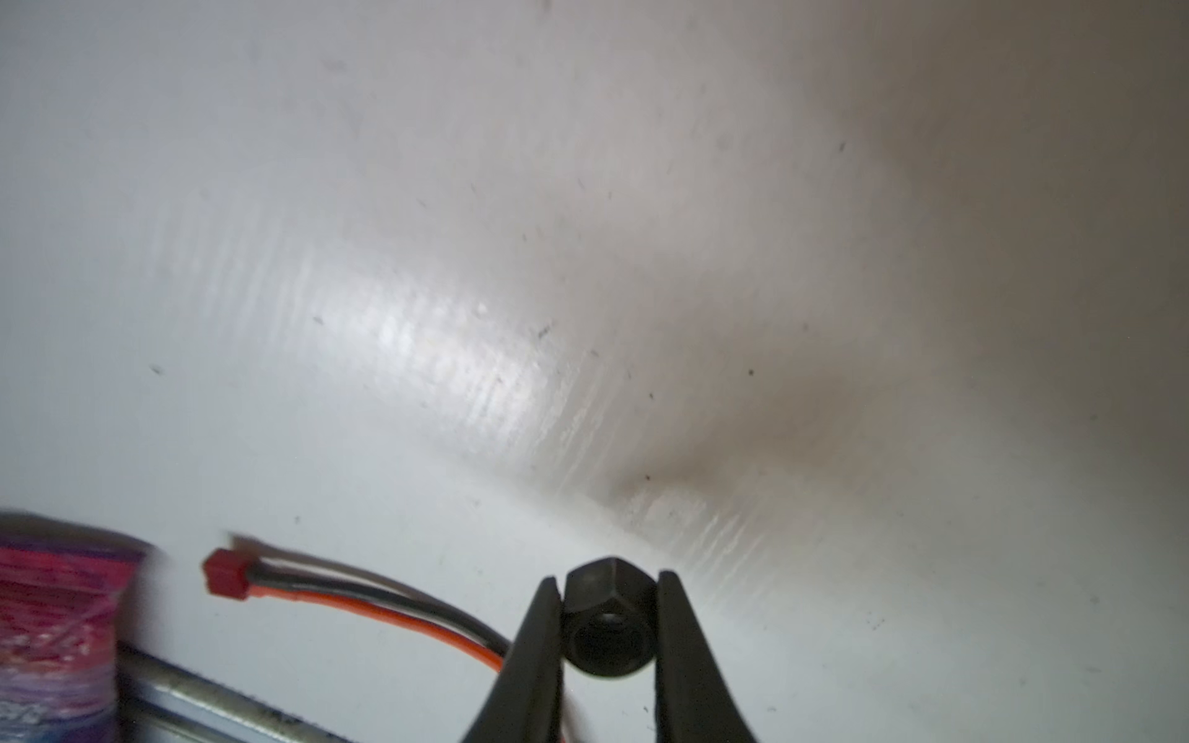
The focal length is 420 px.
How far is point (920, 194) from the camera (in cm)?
9.8
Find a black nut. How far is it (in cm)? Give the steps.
Pixel: (609, 605)
Edges: (562, 616), (655, 616)
Size in pixels = 655 - 562 = 93 px
True size: about 1.9 cm
Depth = focal length * true size / size in pixels = 420 * 1.9 / 93 = 8.6 cm
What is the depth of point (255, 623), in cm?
13.1
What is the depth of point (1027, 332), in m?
0.11
